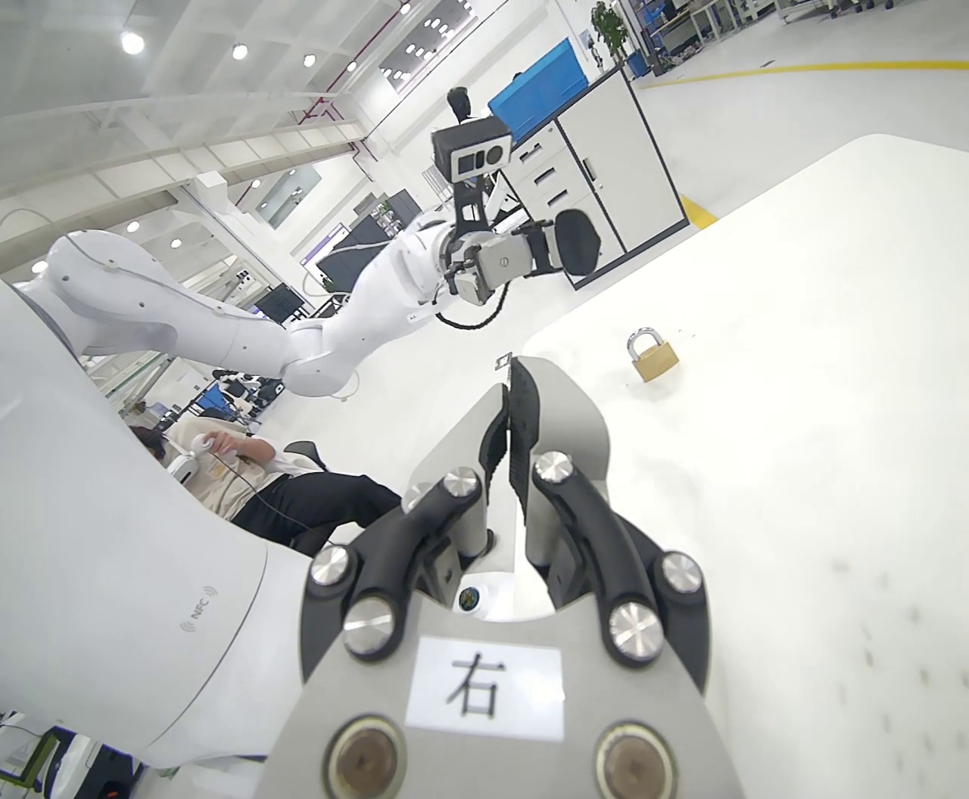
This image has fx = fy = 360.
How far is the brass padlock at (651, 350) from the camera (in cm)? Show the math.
Physical size ≈ 4.1 cm
Endpoints: (633, 362), (666, 341)
Apparent size = √((666 − 633)² + (362 − 341)²) = 39 px
Distance = focal length × physical size / apparent size = 360 × 4.1 / 39 = 37.8 cm
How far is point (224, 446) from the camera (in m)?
1.185
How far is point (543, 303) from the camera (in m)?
2.556
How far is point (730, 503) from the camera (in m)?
0.272
